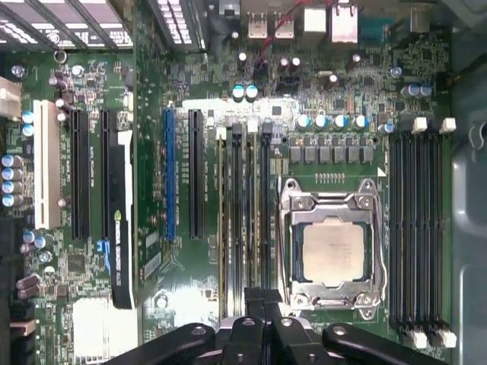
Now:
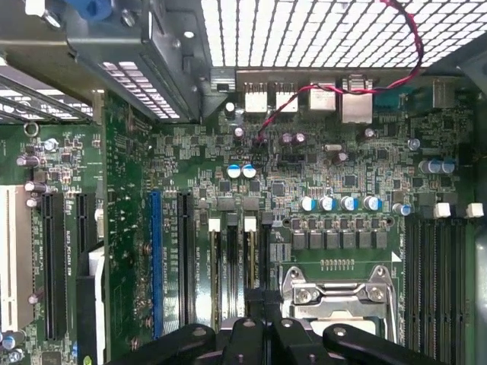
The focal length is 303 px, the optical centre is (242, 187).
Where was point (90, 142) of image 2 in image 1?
[111, 69]
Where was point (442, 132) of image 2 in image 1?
[421, 62]
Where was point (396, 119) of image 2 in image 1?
[380, 50]
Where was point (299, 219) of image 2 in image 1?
[295, 137]
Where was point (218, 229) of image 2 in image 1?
[224, 137]
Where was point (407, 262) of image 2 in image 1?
[391, 176]
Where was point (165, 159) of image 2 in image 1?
[178, 83]
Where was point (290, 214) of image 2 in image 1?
[287, 132]
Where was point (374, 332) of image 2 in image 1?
[362, 235]
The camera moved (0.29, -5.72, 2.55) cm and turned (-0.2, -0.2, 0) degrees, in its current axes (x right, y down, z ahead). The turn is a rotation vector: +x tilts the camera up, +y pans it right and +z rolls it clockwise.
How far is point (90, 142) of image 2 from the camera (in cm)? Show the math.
Match in image 1: (111, 69)
Lens distortion: small
With the camera's turn undone = (111, 69) rotated by (0.2, 0.2, 0) degrees = (112, 68)
Disparity in y = 68 − 142 = -74 px
Pixels from centre = 68 − 187 = -119 px
Depth = (focal length × move down − pixels from centre × move ahead) ÷ disparity = (303 × (-5.72) − (-119) × 2.55) ÷ (-74) = (-1733.16 − (-303.45)) ÷ (-74) = -1429.71 ÷ (-74) = 19.3 cm
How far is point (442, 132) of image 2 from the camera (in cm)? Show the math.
Match in image 1: (421, 62)
Lens distortion: small
With the camera's turn undone = (421, 62) rotated by (0.2, 0.2, 0) degrees = (423, 60)
Disparity in y = 60 − 132 = -72 px
Pixels from centre = 60 − 187 = -127 px
Depth = (focal length × move down − pixels from centre × move ahead) ÷ disparity = (303 × (-5.72) − (-127) × 2.55) ÷ (-72) = (-1733.16 − (-323.85)) ÷ (-72) = -1409.31 ÷ (-72) = 19.6 cm
